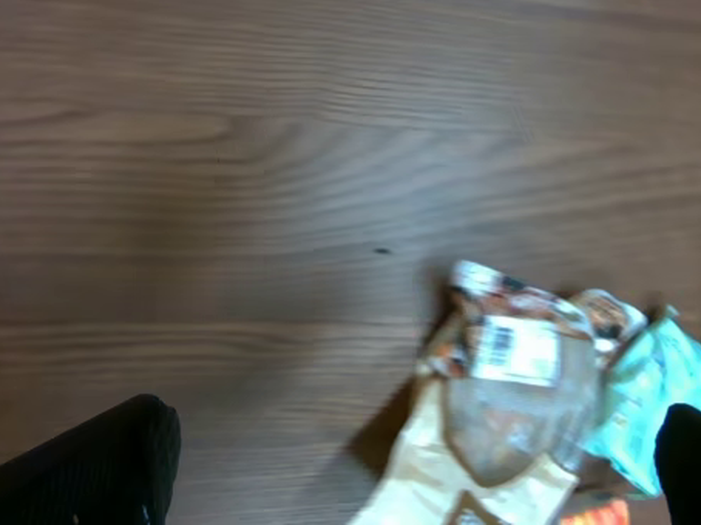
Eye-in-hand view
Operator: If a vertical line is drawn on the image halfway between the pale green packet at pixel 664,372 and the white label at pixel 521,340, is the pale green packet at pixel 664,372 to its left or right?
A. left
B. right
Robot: B.
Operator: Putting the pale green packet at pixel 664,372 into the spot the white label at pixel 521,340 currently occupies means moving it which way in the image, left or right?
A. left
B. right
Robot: A.
